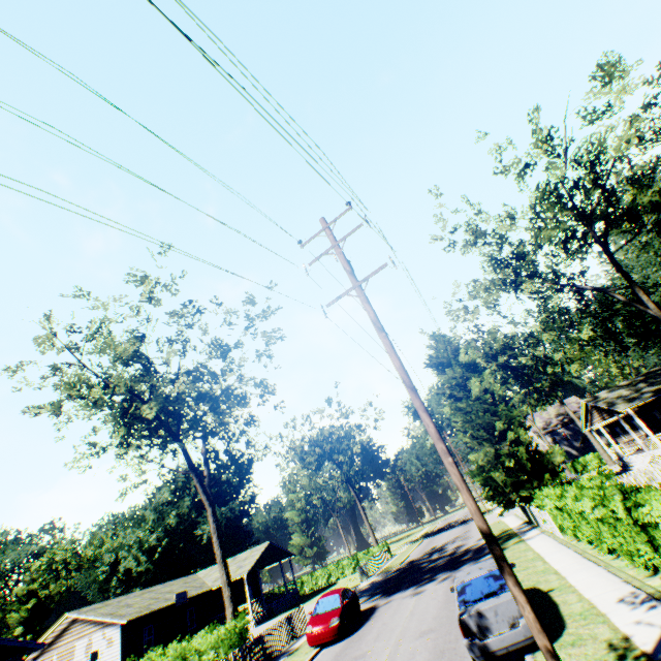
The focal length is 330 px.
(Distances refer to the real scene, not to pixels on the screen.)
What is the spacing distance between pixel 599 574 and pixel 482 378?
18.3m

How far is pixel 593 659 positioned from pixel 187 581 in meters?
42.6

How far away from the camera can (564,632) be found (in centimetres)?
782

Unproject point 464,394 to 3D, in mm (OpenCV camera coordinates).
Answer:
(10971, 5210, 27109)

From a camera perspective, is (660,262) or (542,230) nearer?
(542,230)

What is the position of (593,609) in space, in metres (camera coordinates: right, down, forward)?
(6.60, 7.01, 8.30)

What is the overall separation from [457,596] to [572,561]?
6.84m

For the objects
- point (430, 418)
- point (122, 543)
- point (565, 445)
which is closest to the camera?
point (430, 418)

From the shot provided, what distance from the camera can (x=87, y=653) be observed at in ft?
86.4

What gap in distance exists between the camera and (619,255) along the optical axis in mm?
42125

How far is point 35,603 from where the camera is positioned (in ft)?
198

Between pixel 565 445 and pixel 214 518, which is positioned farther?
pixel 565 445

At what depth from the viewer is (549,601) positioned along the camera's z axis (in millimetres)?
9820

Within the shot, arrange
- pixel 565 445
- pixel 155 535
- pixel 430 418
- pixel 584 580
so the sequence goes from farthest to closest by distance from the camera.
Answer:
1. pixel 565 445
2. pixel 155 535
3. pixel 584 580
4. pixel 430 418

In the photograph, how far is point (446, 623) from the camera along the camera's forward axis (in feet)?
39.2

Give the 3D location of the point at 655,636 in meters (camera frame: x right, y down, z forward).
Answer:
(6.25, 5.89, 6.36)

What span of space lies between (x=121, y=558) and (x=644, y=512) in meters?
64.2

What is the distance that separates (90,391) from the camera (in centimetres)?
2102

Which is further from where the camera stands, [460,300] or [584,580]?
[460,300]

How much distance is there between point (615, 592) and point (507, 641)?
3.63 m

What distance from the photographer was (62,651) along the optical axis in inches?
1069

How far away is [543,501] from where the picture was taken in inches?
678

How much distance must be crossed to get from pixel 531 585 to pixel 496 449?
14.4 meters
